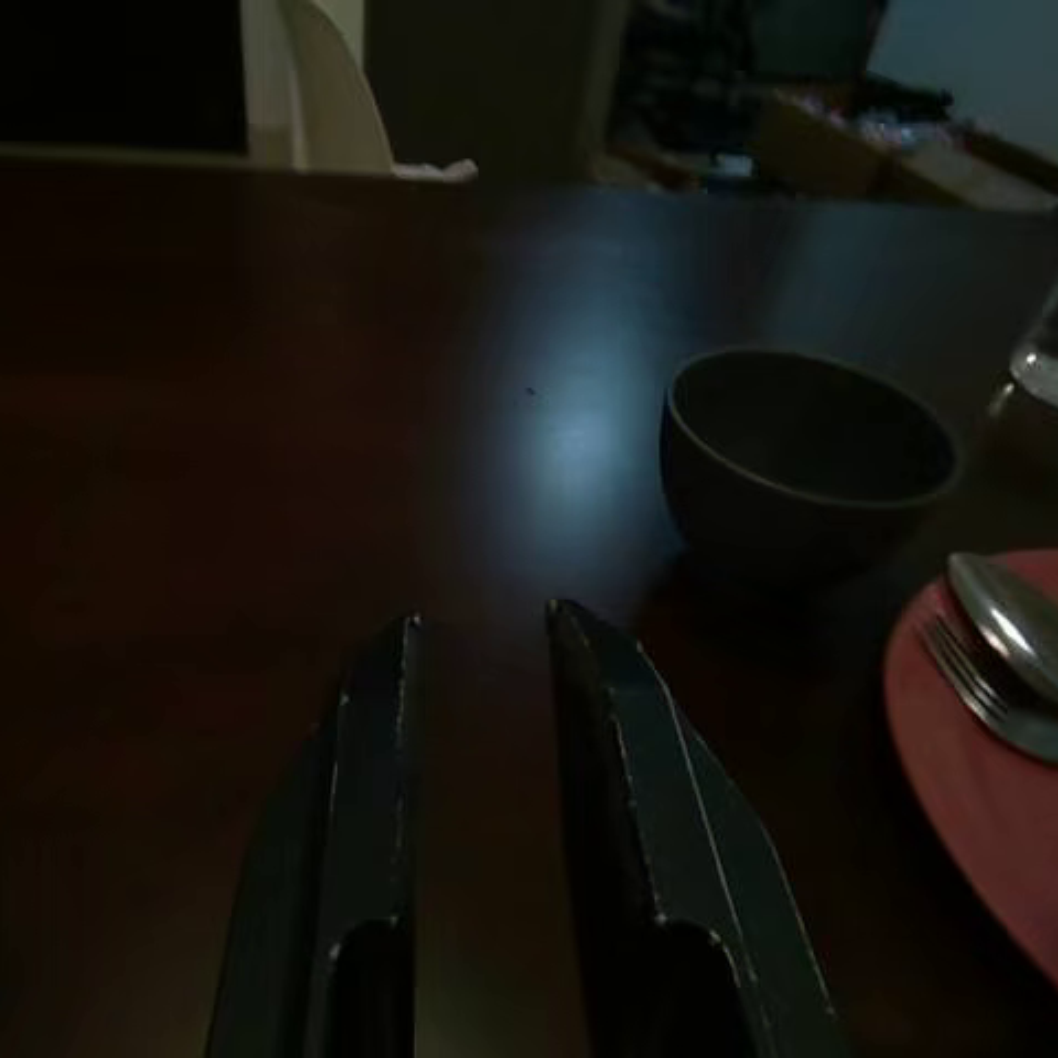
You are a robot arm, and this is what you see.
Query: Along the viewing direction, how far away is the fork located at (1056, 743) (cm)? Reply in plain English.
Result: The depth of the fork located at (1056, 743) is 27.0 cm.
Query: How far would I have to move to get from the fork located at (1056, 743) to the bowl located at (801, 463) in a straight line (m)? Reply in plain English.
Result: The actual distance between the fork located at (1056, 743) and the bowl located at (801, 463) is close to 0.125 m.
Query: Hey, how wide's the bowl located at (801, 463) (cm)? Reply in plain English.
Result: A gripper closing on the bowl located at (801, 463) needs an opening of about 8.5 cm.
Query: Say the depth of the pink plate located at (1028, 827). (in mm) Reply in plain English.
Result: Seen from the camera, the pink plate located at (1028, 827) lies at a depth of 247 mm.
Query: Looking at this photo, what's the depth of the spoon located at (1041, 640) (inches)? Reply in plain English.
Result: The distance between the lens and the spoon located at (1041, 640) is 11.4 in.
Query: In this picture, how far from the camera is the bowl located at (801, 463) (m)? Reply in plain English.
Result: Seen from the camera, the bowl located at (801, 463) lies at a depth of 0.344 m.
